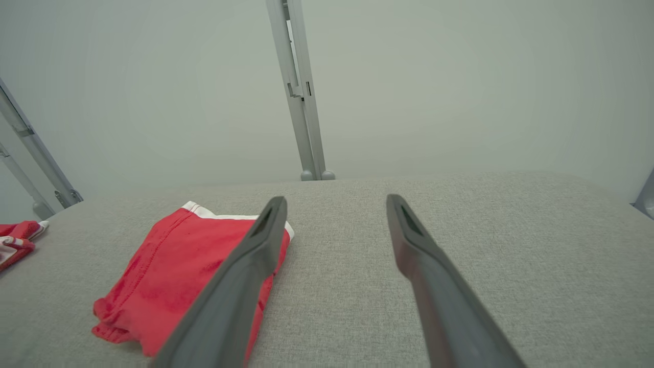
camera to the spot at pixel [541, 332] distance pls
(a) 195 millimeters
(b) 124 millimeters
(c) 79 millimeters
a
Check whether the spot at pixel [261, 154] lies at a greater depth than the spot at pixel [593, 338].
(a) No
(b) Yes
b
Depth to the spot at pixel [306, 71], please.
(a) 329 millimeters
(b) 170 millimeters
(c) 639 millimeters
c
